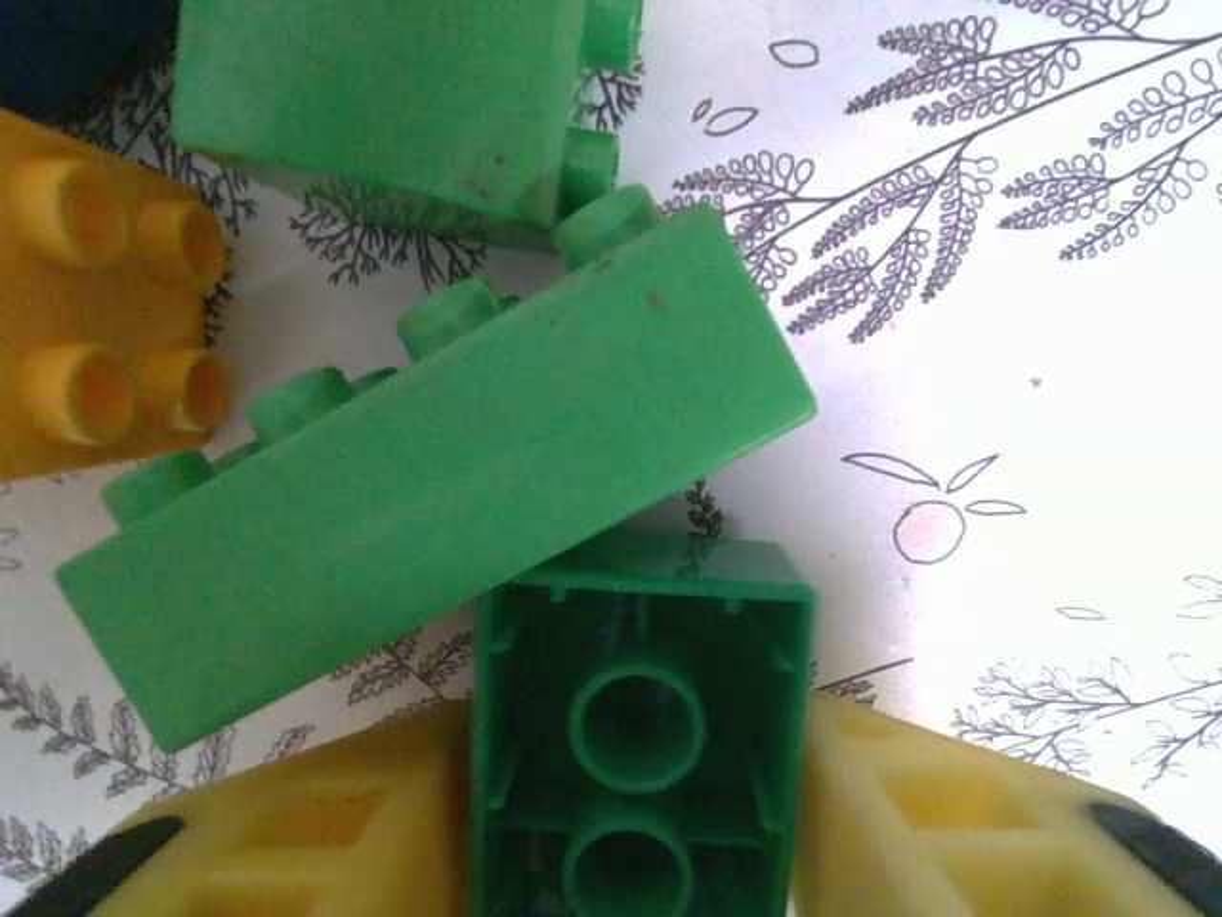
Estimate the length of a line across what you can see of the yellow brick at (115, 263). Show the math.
Real size ≈ 3.1 cm
Opposite edges: (115, 155), (115, 461)
Size in the image = 461 − 155 = 306 px
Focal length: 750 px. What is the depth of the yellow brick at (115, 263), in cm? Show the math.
Depth = focal length × real size / size in the image = 750 × 3.1 / 306 = 7.6 cm
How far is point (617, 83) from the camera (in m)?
0.086
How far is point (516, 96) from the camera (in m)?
0.066
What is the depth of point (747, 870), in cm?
7.9
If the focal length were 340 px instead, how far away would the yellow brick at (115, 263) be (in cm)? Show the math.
Depth = focal length × real size / size in the image = 340 × 3.1 / 306 = 3.4 cm
